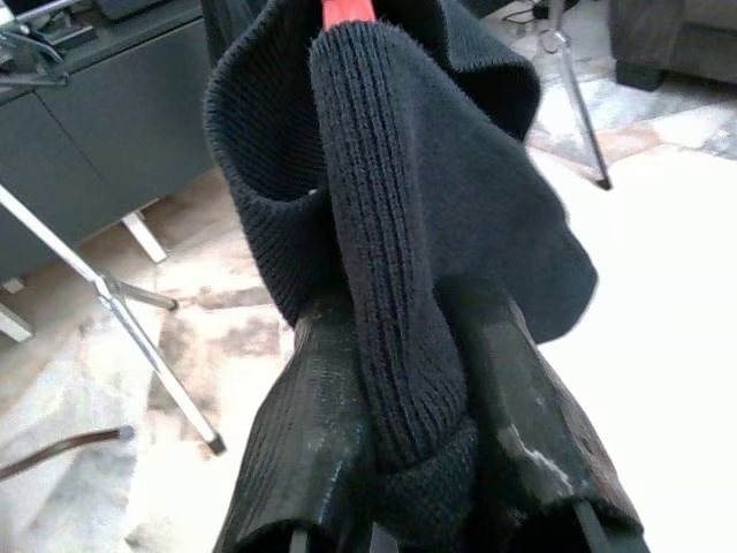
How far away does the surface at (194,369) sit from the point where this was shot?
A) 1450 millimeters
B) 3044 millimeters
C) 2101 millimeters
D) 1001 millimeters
D)
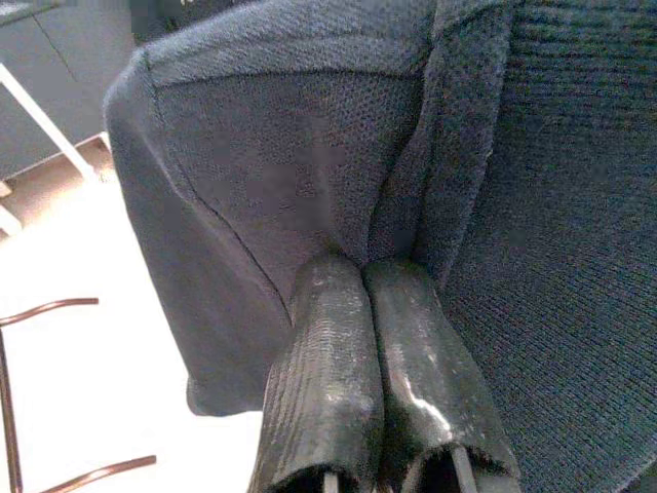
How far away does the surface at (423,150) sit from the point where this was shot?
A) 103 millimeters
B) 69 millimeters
B)
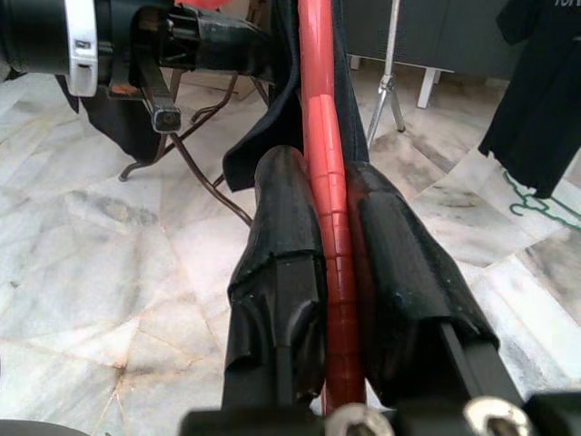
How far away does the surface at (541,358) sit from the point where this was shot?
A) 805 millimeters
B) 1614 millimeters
A)
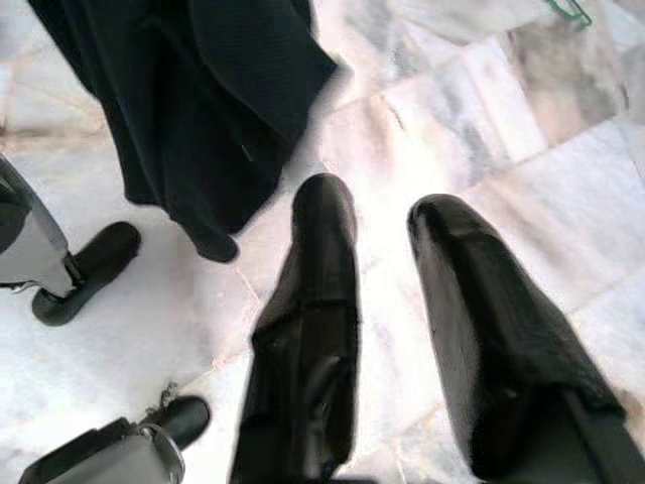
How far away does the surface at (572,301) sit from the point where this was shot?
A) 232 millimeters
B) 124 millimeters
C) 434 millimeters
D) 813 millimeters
D)
